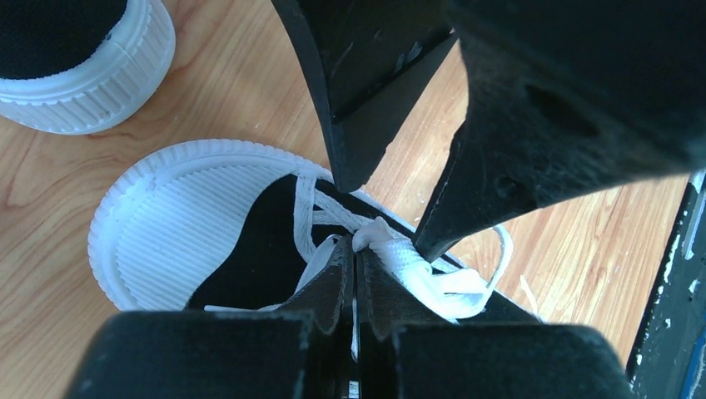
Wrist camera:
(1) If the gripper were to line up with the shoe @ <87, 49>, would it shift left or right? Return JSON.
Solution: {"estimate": "left"}
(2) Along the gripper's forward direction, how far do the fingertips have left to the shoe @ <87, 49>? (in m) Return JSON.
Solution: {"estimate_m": 0.028}
